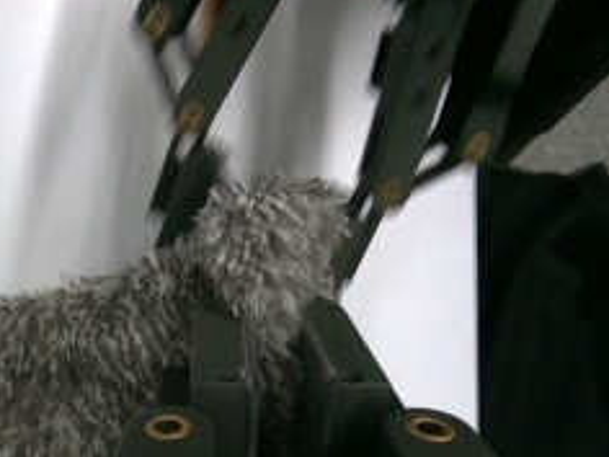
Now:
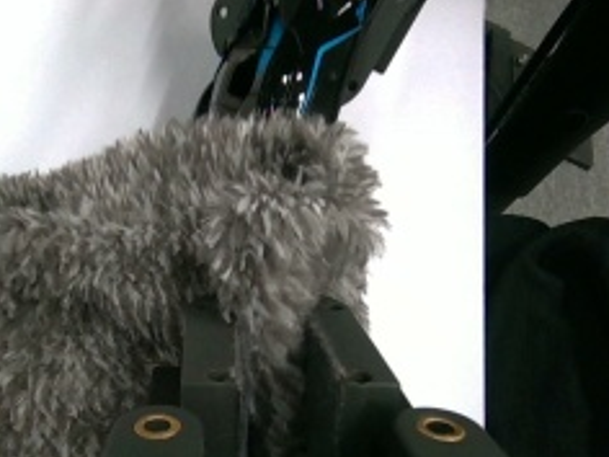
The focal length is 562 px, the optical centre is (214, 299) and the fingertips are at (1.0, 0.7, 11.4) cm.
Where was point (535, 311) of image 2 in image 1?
[549, 316]
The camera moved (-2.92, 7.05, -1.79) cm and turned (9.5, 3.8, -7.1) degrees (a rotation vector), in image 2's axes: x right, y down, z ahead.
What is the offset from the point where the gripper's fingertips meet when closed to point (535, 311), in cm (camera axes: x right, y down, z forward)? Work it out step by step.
Match in image 1: (549, 316)
Lens distortion: small
With the camera's turn undone = (549, 316) rotated by (-9.5, -3.8, 7.1) degrees = (498, 447)
Disparity in y = 447 − 311 = 136 px
Pixels from centre = 447 − 299 = 148 px
Depth = (focal length × move down − pixels from centre × move ahead) ÷ disparity = (562 × 7.05 − 148 × (-1.79)) ÷ 136 = (3962.1 − (-264.92)) ÷ 136 = 4227.02 ÷ 136 = 31.1 cm
Right of the camera ≈ 18.0 cm
Down from the camera ≈ 0.6 cm
Offset = (right, down, depth) − fingertips = (18.0, 0.6, 31.1) − (1.0, 0.7, 11.4) = (17.0, -0.1, 19.7) cm
Between the fingers? no
